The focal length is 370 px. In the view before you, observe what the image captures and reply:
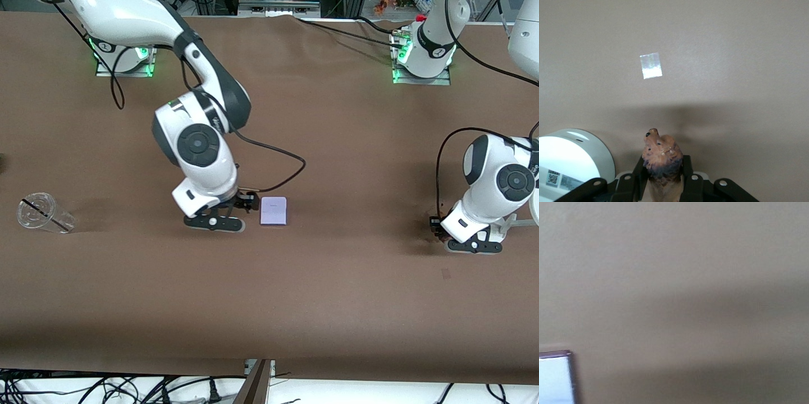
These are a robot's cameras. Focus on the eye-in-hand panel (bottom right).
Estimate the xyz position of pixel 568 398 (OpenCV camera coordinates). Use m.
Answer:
(-0.087, 0.079, 0.301)

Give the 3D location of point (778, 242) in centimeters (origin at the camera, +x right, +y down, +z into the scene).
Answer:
(8.3, -4.9, 30.6)

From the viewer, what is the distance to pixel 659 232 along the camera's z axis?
11.85 inches

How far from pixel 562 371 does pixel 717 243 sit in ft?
0.54

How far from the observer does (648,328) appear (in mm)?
311

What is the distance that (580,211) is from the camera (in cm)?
29.6

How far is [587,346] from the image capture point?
0.31 m

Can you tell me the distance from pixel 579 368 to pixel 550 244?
0.349 ft

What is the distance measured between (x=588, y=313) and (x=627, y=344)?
0.04 m

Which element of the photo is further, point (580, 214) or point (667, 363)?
point (667, 363)

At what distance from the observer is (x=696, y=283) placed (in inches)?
12.12

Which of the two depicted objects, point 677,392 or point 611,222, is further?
point 677,392

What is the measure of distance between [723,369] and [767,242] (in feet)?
0.36

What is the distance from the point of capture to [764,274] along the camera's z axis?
309mm

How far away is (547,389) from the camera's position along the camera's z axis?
11.75 inches

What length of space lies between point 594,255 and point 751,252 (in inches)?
5.01

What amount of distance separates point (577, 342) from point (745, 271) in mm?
151

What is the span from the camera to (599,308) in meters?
0.31

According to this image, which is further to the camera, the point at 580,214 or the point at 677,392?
the point at 677,392

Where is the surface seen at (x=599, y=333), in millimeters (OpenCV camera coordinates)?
(-63, 26, 311)

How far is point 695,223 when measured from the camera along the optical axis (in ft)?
0.99
